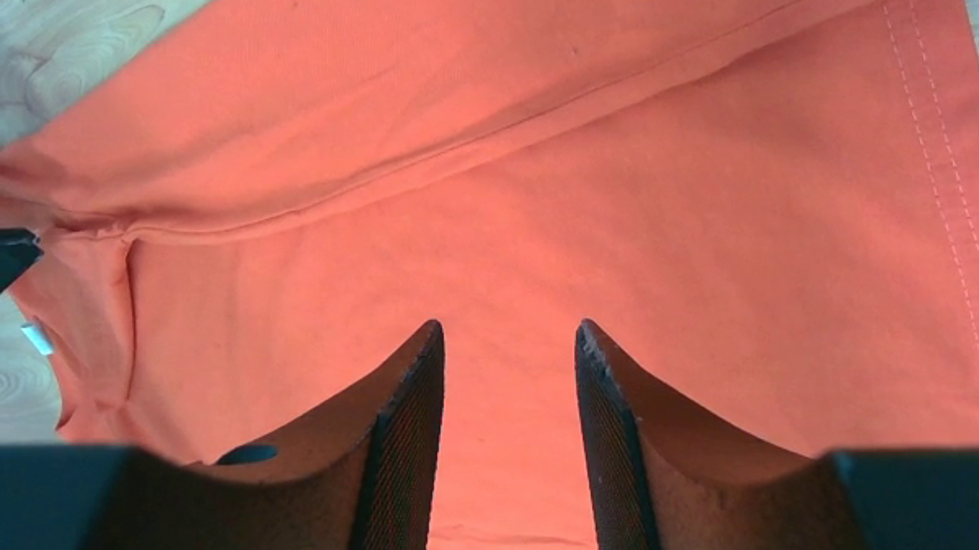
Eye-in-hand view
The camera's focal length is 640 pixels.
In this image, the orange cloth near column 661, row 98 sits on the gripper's right.
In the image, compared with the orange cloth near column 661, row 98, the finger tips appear lower.
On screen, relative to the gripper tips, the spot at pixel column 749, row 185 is higher.
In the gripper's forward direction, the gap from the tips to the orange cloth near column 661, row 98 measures 90 millimeters.
